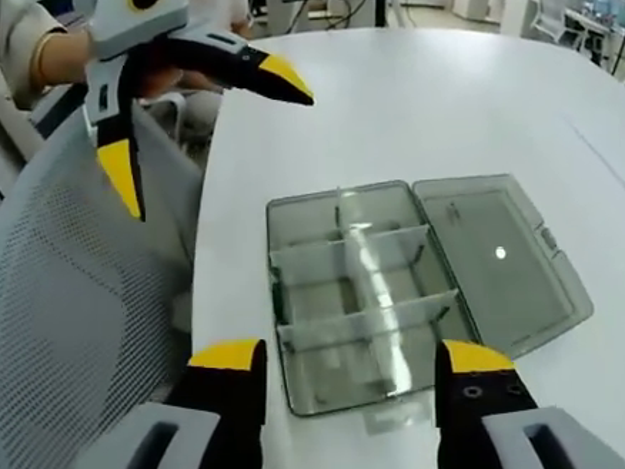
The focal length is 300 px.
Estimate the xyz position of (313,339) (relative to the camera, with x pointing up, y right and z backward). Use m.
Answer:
(-0.070, -0.001, -0.193)

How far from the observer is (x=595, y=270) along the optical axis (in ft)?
0.656

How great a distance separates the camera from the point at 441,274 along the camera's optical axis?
0.645 feet

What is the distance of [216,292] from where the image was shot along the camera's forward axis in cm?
24.3

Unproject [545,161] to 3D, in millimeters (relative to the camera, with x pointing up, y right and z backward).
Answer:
(89, 298, -295)

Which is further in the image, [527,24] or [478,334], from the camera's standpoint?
[527,24]

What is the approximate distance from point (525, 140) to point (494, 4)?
4587 millimetres

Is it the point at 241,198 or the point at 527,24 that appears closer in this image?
the point at 241,198

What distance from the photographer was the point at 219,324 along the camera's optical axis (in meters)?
0.226

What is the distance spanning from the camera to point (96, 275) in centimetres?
20.5

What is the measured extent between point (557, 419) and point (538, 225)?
0.736ft

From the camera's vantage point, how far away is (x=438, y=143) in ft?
1.081

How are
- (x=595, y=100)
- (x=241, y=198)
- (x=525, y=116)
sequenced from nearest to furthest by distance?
(x=241, y=198) < (x=525, y=116) < (x=595, y=100)

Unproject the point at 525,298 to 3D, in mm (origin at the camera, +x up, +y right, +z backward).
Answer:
(-51, 154, -178)

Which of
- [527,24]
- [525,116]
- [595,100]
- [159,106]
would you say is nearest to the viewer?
[525,116]

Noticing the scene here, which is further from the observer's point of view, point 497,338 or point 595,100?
point 595,100

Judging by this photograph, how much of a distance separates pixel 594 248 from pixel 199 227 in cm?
41.3

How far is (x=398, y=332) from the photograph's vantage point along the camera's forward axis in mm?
206

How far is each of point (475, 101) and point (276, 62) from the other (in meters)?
0.357

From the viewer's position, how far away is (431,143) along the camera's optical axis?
0.331m

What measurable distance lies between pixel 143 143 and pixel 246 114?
0.181m

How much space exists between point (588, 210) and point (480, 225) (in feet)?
0.602

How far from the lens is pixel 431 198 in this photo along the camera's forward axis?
24.0 cm
